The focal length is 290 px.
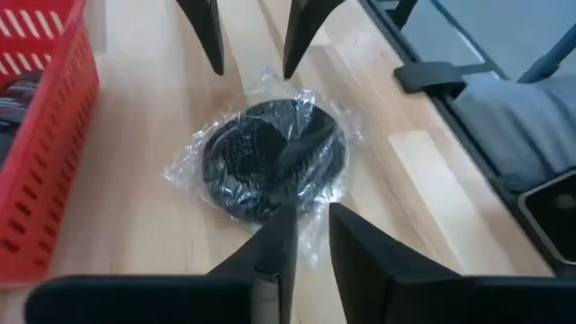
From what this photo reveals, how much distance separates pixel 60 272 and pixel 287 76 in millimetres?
167

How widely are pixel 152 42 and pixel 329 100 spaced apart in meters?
0.143

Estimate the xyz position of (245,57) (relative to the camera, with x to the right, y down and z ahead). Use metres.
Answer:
(-0.035, -0.084, 0.228)

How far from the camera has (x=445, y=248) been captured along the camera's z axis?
0.167 m

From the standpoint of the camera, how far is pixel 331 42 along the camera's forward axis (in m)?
0.253

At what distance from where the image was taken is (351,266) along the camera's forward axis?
79 mm

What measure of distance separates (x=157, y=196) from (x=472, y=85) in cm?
61.9

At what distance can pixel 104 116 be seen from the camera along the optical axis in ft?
0.597

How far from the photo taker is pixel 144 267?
0.141 m

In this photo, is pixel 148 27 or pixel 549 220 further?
pixel 148 27

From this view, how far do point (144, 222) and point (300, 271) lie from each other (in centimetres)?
8.5

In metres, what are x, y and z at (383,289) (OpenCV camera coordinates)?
(0.020, 0.026, 0.060)

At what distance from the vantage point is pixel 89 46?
0.162m

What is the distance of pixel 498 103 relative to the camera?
539 mm

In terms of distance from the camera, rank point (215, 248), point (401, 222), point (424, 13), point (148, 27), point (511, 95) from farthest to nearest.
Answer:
1. point (424, 13)
2. point (511, 95)
3. point (148, 27)
4. point (401, 222)
5. point (215, 248)

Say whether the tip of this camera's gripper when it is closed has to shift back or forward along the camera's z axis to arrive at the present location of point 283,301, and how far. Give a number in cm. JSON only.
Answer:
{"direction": "back", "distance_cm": 4.9}

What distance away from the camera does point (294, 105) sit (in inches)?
7.50

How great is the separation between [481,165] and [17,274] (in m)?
0.258

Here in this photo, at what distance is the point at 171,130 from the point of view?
183mm

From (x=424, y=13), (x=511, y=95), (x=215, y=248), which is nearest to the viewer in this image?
(x=215, y=248)

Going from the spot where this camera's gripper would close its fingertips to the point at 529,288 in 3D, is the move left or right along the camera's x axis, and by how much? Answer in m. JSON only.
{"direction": "right", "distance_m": 0.019}

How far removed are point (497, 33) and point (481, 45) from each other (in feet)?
0.726

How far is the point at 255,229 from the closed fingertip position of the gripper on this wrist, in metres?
0.059

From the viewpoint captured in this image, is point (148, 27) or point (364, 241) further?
point (148, 27)

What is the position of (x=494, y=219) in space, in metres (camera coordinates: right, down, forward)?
(0.130, 0.034, 0.182)

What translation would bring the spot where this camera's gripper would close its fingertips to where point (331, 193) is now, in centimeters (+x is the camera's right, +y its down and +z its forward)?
(1.5, -0.2, 6.4)

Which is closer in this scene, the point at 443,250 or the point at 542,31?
the point at 443,250
